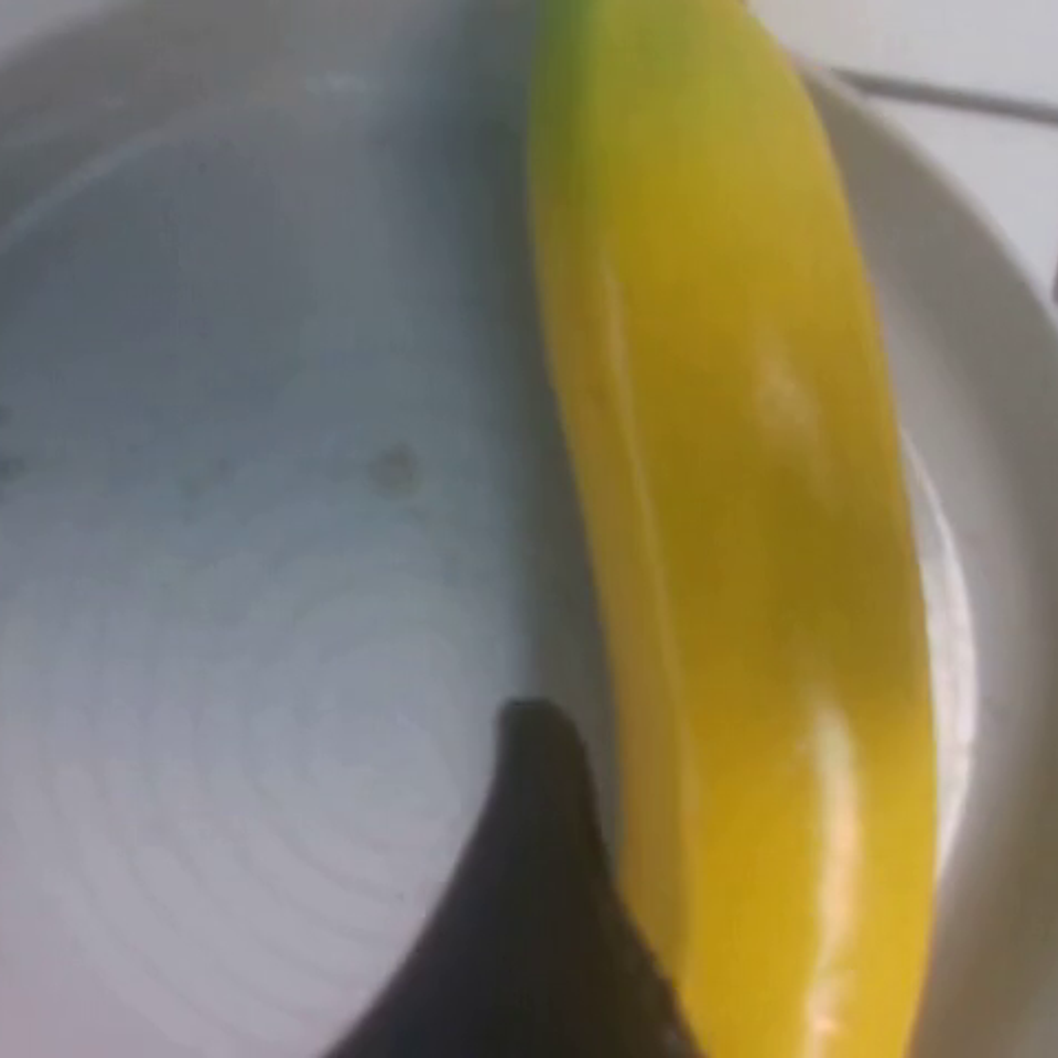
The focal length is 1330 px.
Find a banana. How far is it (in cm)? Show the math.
Location: (732, 508)
Endpoints: (592, 546), (904, 504)
Size in pixels = sqrt((904 - 592)**2 + (546 - 504)**2) = 315 px
Actual size ~ 3.2 cm
Depth = focal length * actual size / size in pixels = 1330 * 3.2 / 315 = 13.5 cm
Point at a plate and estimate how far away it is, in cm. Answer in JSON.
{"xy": [173, 598], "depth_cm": 17.7}
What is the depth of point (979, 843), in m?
0.182
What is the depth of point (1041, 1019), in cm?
17.8
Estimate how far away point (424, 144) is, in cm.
16.4
